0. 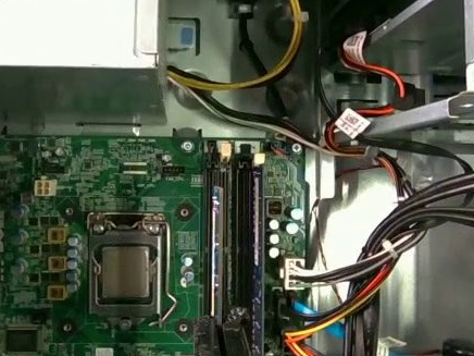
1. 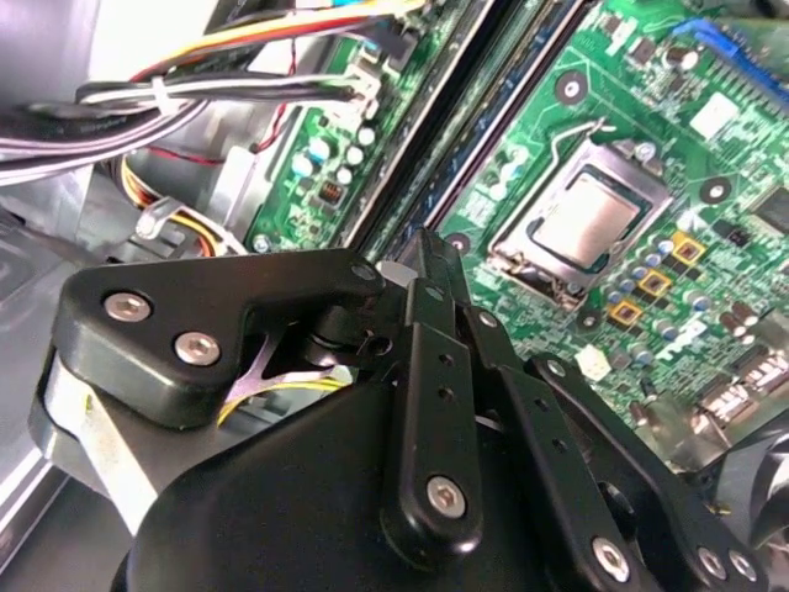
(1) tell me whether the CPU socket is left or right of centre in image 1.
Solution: right
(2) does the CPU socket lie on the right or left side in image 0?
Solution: left
